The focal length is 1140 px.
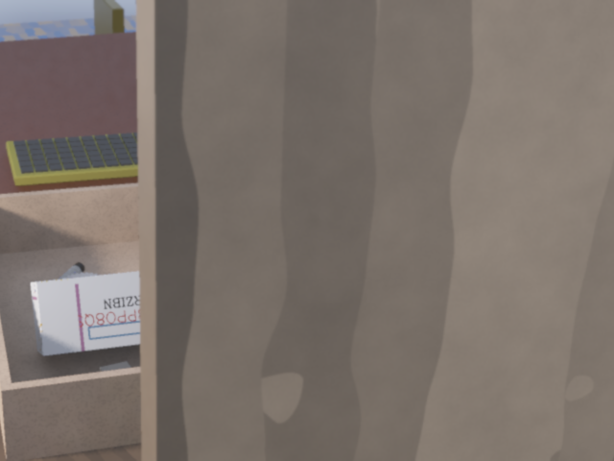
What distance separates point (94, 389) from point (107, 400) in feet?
0.059

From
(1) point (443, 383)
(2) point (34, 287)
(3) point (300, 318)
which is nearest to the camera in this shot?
(3) point (300, 318)

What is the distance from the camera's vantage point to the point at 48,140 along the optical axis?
1612 mm

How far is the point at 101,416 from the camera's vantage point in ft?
3.286

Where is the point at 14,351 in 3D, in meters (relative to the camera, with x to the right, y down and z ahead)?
(-0.294, 0.121, 1.146)

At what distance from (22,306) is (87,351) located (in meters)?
0.118

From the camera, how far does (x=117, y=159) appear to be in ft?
5.155

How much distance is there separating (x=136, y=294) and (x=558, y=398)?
66.7cm

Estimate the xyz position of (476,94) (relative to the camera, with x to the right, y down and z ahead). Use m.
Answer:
(0.061, -0.049, 0.416)

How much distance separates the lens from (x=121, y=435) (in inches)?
40.06

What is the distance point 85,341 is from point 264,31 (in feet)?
2.526

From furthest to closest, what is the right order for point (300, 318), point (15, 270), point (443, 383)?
1. point (15, 270)
2. point (443, 383)
3. point (300, 318)

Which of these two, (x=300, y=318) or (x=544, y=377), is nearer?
(x=300, y=318)

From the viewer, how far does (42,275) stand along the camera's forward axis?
1.289 metres

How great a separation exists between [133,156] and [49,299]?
1.710 ft

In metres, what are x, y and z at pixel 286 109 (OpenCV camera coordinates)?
(-0.007, -0.041, 0.386)

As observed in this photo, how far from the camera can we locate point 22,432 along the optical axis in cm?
98.3

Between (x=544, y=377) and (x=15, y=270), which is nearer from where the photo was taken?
(x=544, y=377)

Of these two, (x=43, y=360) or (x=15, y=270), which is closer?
(x=43, y=360)

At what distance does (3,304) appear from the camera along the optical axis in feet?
4.021

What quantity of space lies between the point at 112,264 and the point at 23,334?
17.5cm

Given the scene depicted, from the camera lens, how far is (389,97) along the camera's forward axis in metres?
0.401

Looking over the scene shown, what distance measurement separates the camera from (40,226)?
1330 mm
